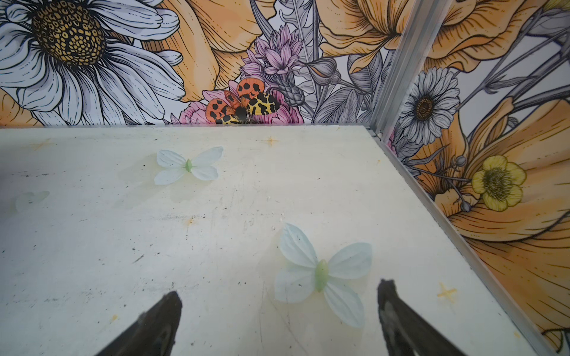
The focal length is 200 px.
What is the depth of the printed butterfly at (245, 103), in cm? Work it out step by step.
Real span: about 12.0 cm
Edges: (216, 122), (264, 92)
Apparent span = sqrt((264 - 216)^2 + (122 - 92)^2) = 57 px
Distance from the camera = focal length * real span / apparent span = 200 * 12.0 / 57 = 42.1 cm
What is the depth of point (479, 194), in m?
0.28
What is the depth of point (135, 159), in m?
0.31
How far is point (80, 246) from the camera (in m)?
0.21
